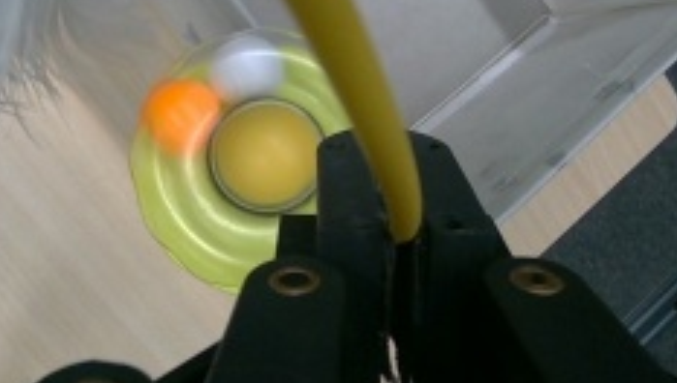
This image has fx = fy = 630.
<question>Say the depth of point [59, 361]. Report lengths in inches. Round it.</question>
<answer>around 18in</answer>
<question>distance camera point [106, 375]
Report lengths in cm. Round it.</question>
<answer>around 6cm</answer>
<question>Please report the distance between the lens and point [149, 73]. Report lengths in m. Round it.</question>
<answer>around 0.45m</answer>
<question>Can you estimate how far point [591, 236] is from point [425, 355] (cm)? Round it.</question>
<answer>around 135cm</answer>
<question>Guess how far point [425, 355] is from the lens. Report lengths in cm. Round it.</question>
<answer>around 8cm</answer>
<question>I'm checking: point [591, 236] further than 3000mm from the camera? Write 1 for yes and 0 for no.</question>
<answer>0</answer>
